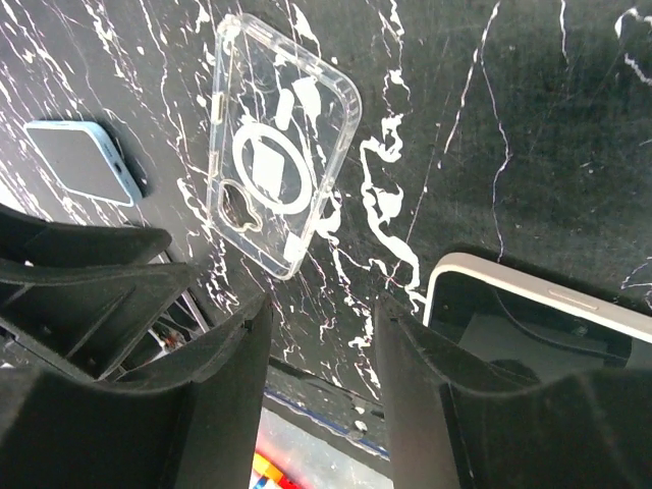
Question: Left or right in the image: which way should the phone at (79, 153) be moved to line up with the gripper?
Answer: right

Question: right or left: where does the case at (286, 111) have to go to get to the phone?
Answer: left

Question: Does a 40 centimeters forward stroke of the gripper carry the fingertips past the phone? Write 1 for yes and 0 for no.
Answer: 1

